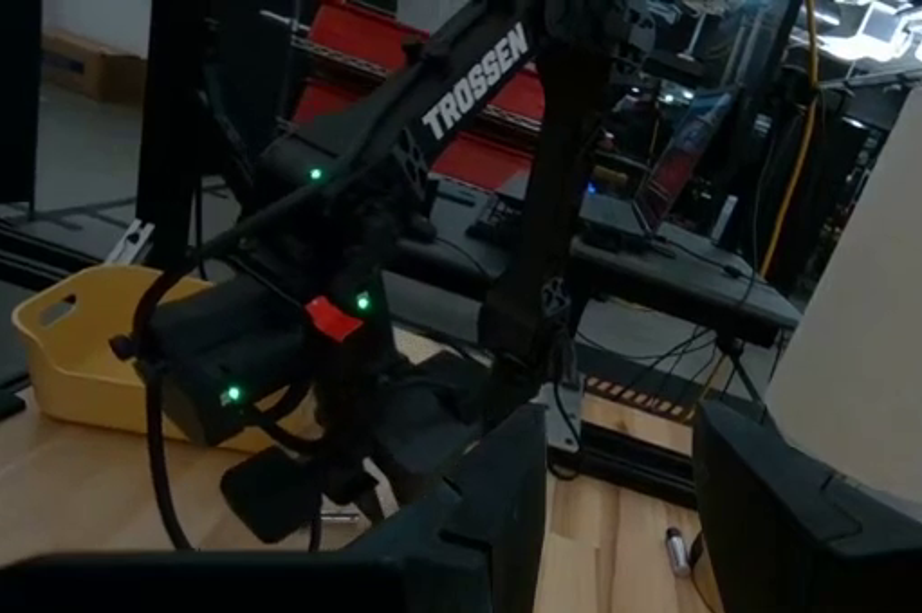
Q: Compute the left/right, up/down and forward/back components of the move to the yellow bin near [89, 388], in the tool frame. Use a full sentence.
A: It's 0.335 meters left, 0.127 meters down and 0.272 meters forward in the gripper's frame.
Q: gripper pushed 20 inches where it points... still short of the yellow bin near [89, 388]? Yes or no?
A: no
